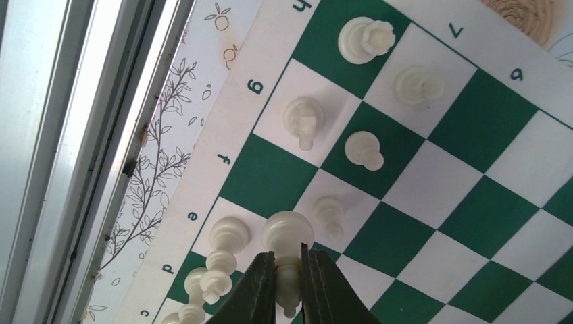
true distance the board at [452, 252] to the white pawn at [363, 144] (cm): 8.5
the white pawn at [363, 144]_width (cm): 1.5
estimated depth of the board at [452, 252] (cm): 15.9
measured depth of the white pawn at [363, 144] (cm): 13.1
